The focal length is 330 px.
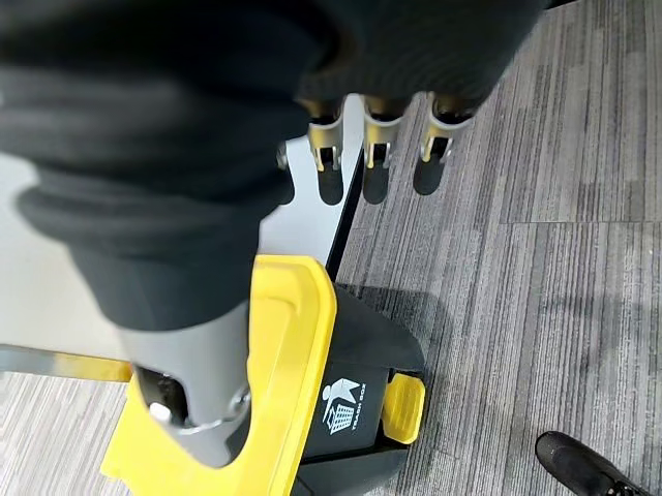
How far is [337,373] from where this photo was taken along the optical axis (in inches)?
15.72

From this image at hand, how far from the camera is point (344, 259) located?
2.943ft

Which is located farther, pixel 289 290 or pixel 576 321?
pixel 576 321

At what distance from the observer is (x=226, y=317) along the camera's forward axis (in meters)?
0.07

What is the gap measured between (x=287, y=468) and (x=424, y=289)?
1.710 feet

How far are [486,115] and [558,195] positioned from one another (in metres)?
0.29

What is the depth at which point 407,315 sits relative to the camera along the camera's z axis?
0.74 metres

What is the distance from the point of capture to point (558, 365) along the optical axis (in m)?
0.56

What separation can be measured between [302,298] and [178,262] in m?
0.32

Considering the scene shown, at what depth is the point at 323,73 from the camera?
0.200 feet

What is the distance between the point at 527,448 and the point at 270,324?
495 mm

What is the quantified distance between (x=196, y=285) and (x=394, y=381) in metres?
0.64

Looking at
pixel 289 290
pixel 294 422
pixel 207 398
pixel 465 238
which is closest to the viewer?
pixel 207 398

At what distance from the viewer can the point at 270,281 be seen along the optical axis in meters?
0.42

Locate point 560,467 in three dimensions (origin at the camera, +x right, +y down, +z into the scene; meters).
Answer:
(0.352, 0.299, 0.467)

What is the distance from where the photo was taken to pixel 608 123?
0.65 m

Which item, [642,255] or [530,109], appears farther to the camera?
[530,109]

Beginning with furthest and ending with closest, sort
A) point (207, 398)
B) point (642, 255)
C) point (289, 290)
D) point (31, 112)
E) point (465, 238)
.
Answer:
point (465, 238) > point (642, 255) > point (289, 290) > point (207, 398) > point (31, 112)

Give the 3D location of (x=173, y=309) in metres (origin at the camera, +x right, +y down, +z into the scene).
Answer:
(-0.029, 0.010, 0.065)

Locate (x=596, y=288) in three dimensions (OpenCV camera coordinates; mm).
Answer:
(488, 47, 568)

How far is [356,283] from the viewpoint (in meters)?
0.85

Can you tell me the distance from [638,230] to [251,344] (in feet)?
2.23

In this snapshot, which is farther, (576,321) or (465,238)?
(465,238)
